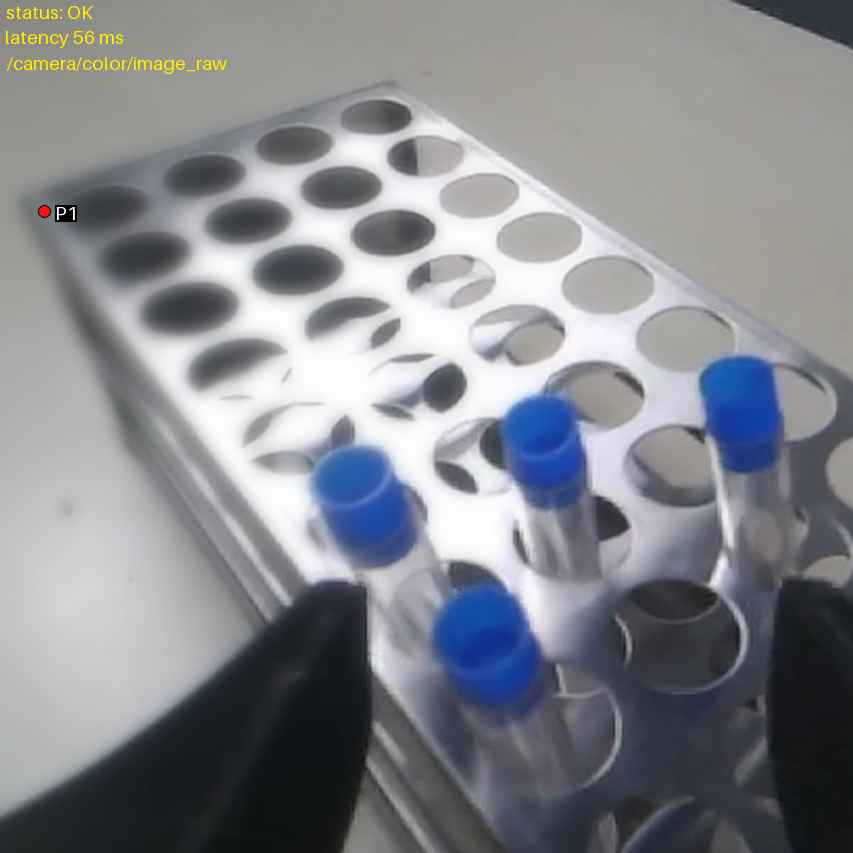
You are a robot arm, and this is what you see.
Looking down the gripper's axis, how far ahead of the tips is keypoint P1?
156 millimeters
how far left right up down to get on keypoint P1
left: 131 millimeters and up: 20 millimeters
